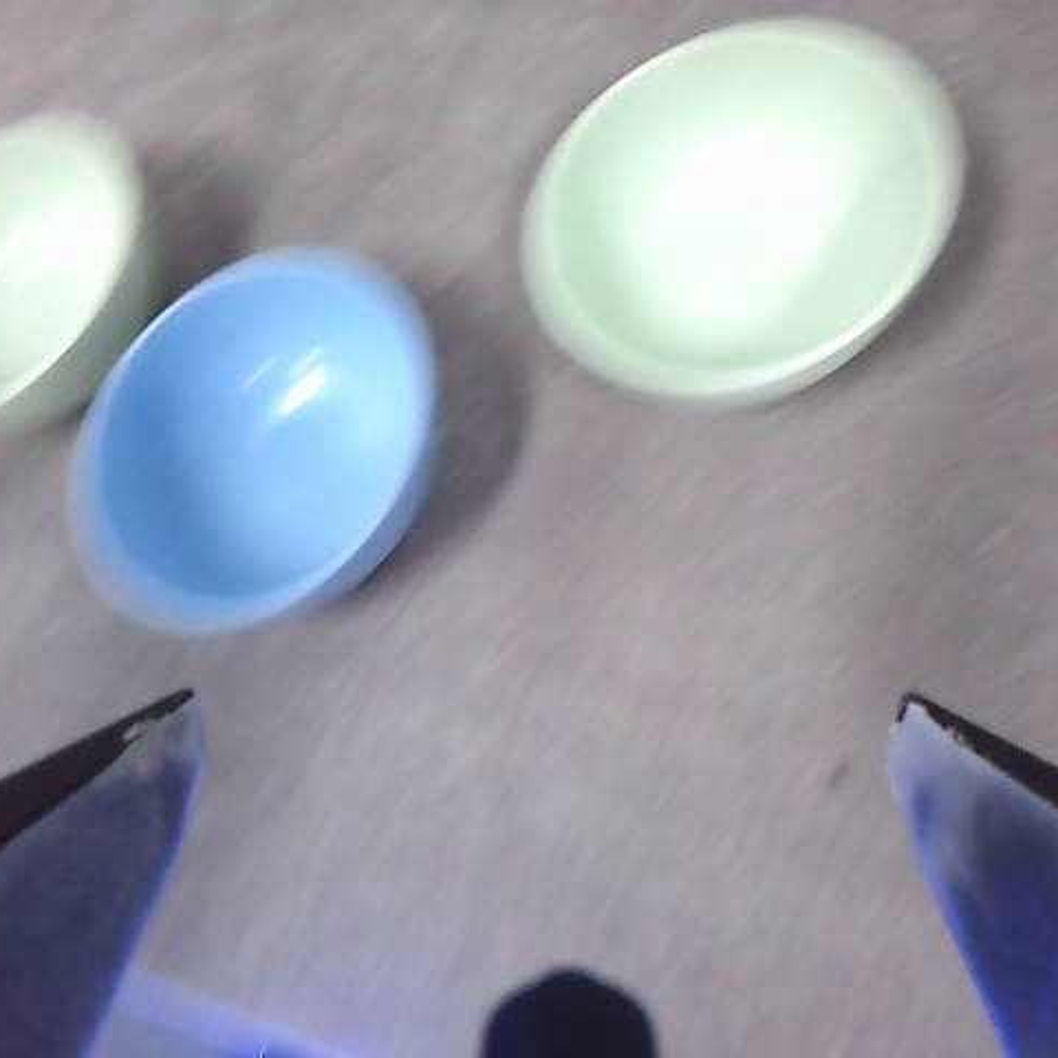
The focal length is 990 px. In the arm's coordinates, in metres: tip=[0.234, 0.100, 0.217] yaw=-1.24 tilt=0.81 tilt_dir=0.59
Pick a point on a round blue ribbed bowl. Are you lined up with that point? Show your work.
Round blue ribbed bowl: pixel (256, 435)
Spot straight below the gripper: (713, 853)
Offset right in the picture ≈ -0.181 m
Offset up in the picture ≈ 0.169 m
Picture right, in the arm's axes = (cos(yaw), sin(yaw)) = (cos(-1.24), sin(-1.24)) = (0.325, -0.946)
Picture up, in the arm's axes = (-sin(yaw), cos(yaw)) = (0.946, 0.325)
Move = offset right × picture right + offset up × picture up = -0.181 × (0.325, -0.946) + 0.169 × (0.946, 0.325) = (0.101, 0.226) m
Target = tip + move = (0.234, 0.100) + (0.101, 0.226) = (0.335, 0.326) m
Distance to move = √(0.101² + 0.226²) = 0.248 m
Lined up (within 0.02 m)? 0.248 ≥ 0.02, so no
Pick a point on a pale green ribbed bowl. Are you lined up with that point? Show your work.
Pale green ribbed bowl: pixel (746, 212)
Spot straight below the gripper: (713, 853)
Offset right in the picture ≈ 0.026 m
Offset up in the picture ≈ 0.236 m
Picture right, in the arm's axes = (cos(yaw), sin(yaw)) = (cos(-1.24), sin(-1.24)) = (0.325, -0.946)
Picture up, in the arm's axes = (-sin(yaw), cos(yaw)) = (0.946, 0.325)
Move = offset right × picture right + offset up × picture up = 0.026 × (0.325, -0.946) + 0.236 × (0.946, 0.325) = (0.232, 0.052) m
Target = tip + move = (0.234, 0.100) + (0.232, 0.052) = (0.466, 0.152) m
Distance to move = √(0.232² + 0.052²) = 0.238 m
Lined up (within 0.02 m)? 0.238 ≥ 0.02, so no
